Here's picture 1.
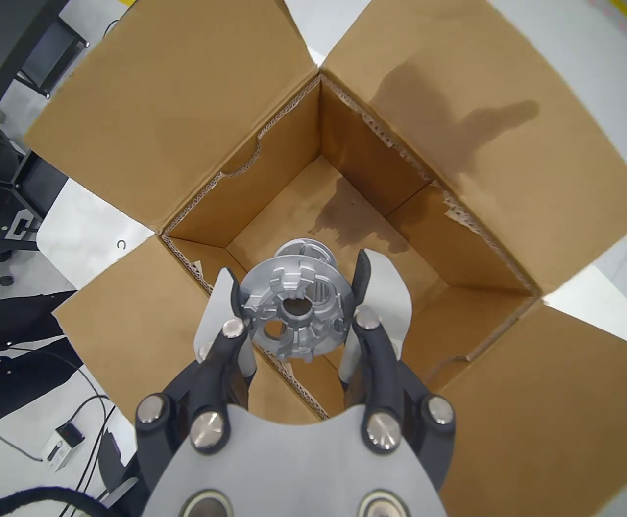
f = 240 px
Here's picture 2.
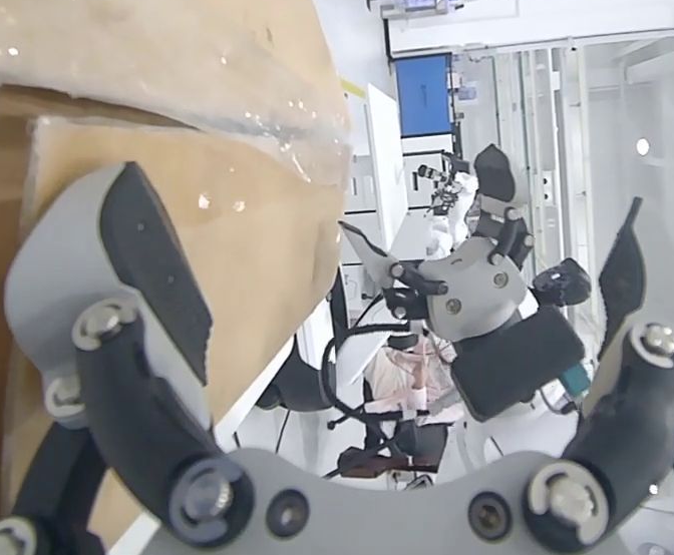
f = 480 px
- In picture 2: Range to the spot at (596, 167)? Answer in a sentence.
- The estimated depth of the spot at (596, 167) from the camera is 574.2 centimetres.
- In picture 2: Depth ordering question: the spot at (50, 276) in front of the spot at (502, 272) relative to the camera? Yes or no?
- yes
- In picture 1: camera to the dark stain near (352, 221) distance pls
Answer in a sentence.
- The dark stain near (352, 221) is at a depth of 37.2 centimetres.
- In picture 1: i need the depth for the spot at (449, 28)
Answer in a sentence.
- The spot at (449, 28) sits 17.1 centimetres from the camera.
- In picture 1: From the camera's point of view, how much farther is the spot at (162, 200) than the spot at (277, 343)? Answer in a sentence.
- The depth gap between the spot at (277, 343) and the farther spot at (162, 200) is 11.0 centimetres.
